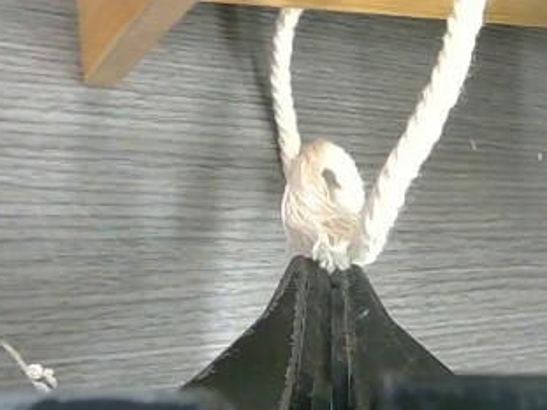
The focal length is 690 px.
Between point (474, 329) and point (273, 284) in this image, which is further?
point (474, 329)

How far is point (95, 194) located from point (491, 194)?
0.144 meters

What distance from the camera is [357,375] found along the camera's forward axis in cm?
8.4

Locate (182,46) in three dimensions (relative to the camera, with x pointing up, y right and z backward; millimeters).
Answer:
(48, -27, -211)

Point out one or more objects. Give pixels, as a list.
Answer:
- white cord [324, 201]

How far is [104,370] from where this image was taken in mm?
197

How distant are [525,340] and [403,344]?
18.5cm

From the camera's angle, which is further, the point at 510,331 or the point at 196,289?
the point at 510,331

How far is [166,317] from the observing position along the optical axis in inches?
8.05

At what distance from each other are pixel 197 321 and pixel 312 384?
0.129 metres

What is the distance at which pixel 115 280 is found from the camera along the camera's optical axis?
7.85 inches

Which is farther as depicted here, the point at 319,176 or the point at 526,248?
the point at 526,248

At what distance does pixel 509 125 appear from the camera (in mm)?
263

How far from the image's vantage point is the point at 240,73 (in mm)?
218

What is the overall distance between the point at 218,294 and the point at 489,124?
0.124 meters

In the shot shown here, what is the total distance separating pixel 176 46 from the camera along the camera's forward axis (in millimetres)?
211

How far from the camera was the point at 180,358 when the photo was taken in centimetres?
20.6

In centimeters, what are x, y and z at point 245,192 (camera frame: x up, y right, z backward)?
(0.4, -0.8, -21.7)
